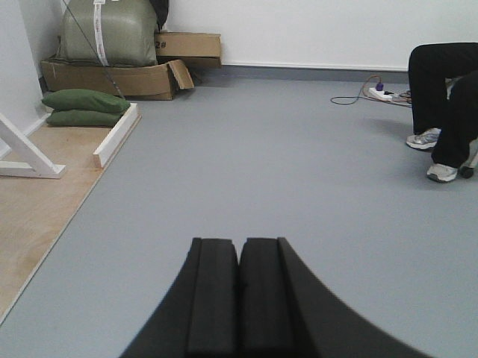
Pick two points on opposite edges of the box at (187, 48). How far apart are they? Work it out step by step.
True span ≈ 22.9 cm
Edges: (187, 65), (188, 33)
Span in pixels = √((188 − 187)² + (65 − 33)²) = 32 px
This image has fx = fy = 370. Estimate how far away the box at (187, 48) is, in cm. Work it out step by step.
Depth = focal length × true span ÷ span in pixels = 370 × 22.9 ÷ 32 = 264.8 cm
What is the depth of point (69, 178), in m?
1.757
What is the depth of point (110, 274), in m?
1.280
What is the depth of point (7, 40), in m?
1.932
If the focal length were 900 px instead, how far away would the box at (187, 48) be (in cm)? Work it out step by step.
Depth = focal length × true span ÷ span in pixels = 900 × 22.9 ÷ 32 = 644.1 cm
